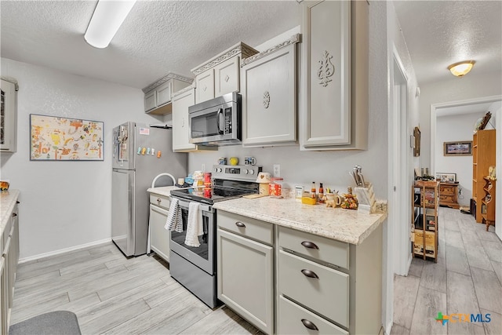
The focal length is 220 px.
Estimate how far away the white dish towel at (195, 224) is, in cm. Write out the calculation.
Edge pixels: (197, 202), (193, 247)
Actual size ≈ 37.9 cm
Size in pixels = sqrt((197 - 193)^2 + (247 - 202)^2) = 45 px
Distance from the camera = focal length * actual size / size in pixels = 220 * 37.9 / 45 = 185.3 cm
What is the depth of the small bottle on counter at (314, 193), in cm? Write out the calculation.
Edge pixels: (313, 181), (316, 202)
Actual size ≈ 16.6 cm
Size in pixels = sqrt((316 - 313)^2 + (202 - 181)^2) = 21 px
Distance from the camera = focal length * actual size / size in pixels = 220 * 16.6 / 21 = 173.9 cm
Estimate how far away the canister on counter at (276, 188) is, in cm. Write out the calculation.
Edge pixels: (276, 177), (276, 196)
Actual size ≈ 18.4 cm
Size in pixels = 196 - 177 = 19 px
Distance from the camera = focal length * actual size / size in pixels = 220 * 18.4 / 19 = 213.1 cm
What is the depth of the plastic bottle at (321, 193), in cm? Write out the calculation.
Edge pixels: (320, 182), (321, 203)
Actual size ≈ 16.7 cm
Size in pixels = sqrt((321 - 320)^2 + (203 - 182)^2) = 21 px
Distance from the camera = focal length * actual size / size in pixels = 220 * 16.7 / 21 = 175.0 cm
